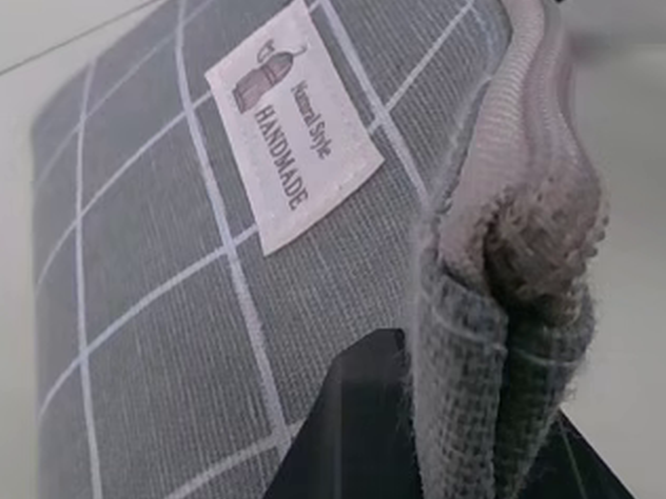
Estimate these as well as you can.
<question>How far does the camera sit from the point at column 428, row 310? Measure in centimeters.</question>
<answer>Estimated at 6.0 centimeters.</answer>
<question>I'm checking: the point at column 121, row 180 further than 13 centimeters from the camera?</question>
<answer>yes</answer>
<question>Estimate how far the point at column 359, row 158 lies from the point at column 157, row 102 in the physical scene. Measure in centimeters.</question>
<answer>About 6.9 centimeters.</answer>
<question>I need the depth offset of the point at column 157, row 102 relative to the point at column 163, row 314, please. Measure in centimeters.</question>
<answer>Just about 4.1 centimeters.</answer>
